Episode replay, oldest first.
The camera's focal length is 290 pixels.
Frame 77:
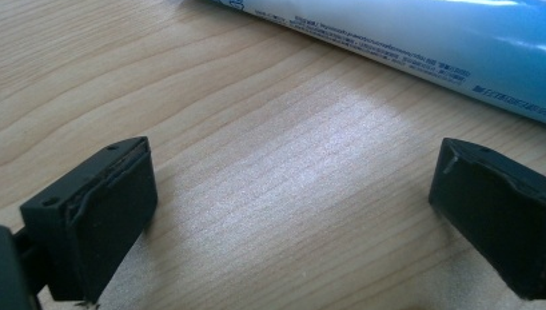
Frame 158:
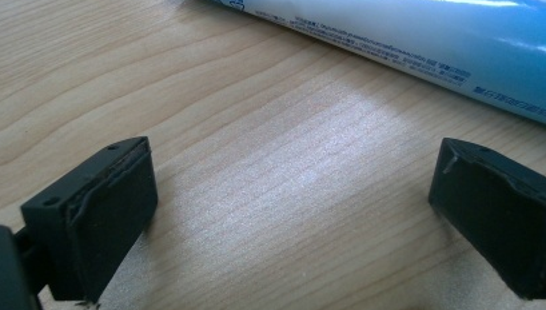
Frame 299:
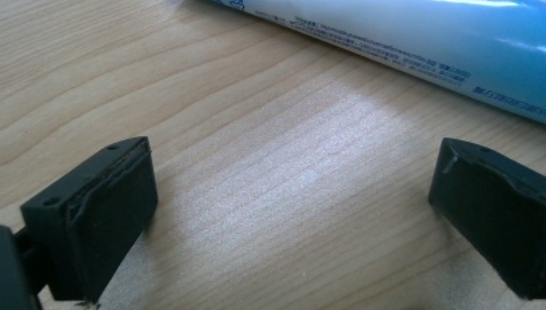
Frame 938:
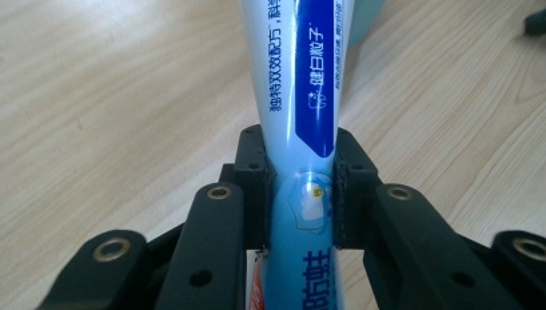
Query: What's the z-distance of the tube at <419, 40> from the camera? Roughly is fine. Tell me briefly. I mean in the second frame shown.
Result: Depth: 4 inches.
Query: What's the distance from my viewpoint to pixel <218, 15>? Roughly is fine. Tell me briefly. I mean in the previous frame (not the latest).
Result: 5 inches from the camera.
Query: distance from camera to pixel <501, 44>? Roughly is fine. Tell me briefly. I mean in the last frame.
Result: Approximately 10 inches.
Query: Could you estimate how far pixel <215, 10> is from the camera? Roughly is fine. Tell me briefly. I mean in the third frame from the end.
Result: Pixel <215, 10> sits about 5 inches away.
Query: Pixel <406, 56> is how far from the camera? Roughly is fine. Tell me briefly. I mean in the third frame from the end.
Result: 4 inches from the camera.
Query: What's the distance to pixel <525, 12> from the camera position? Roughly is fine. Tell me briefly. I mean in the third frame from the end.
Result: Pixel <525, 12> sits about 3 inches away.
